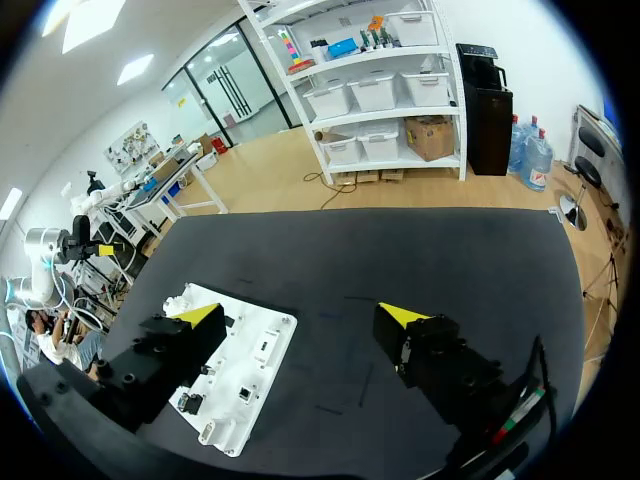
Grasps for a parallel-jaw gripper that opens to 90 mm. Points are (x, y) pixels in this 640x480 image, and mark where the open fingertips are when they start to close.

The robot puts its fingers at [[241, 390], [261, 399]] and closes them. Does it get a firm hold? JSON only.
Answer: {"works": true}

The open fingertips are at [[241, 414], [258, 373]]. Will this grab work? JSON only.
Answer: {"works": true}

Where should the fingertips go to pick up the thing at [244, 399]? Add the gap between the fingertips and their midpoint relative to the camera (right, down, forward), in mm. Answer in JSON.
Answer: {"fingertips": [[238, 386], [263, 404]], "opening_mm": 50, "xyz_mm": [-79, 218, 217]}

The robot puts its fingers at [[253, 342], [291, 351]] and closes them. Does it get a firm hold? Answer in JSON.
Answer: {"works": true}

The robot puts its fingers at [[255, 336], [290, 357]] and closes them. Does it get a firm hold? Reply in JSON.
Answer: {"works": true}

